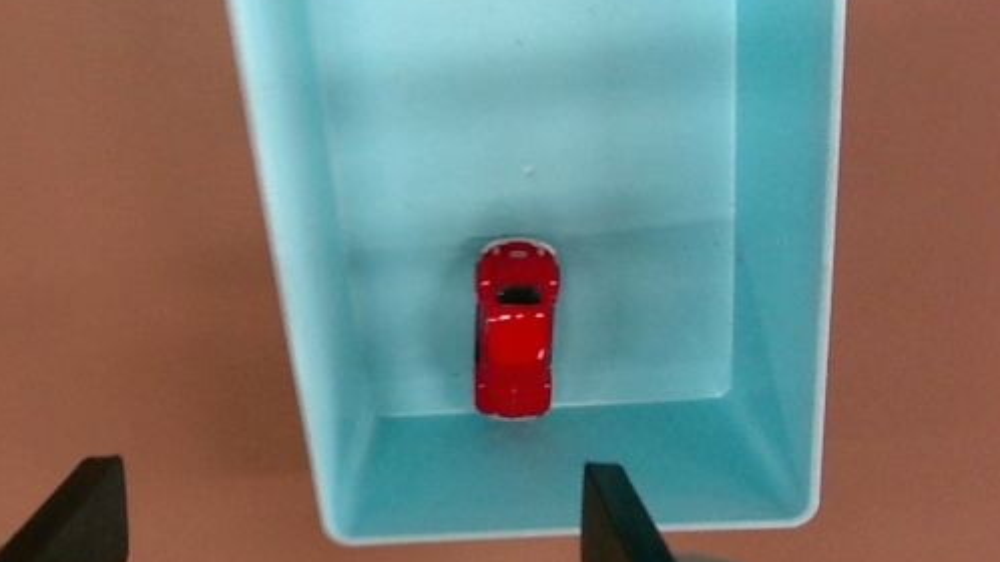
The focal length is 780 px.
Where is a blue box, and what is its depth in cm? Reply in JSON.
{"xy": [565, 37], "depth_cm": 40.8}
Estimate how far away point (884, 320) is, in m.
0.442
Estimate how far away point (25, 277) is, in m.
0.474
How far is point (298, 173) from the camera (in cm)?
38.6
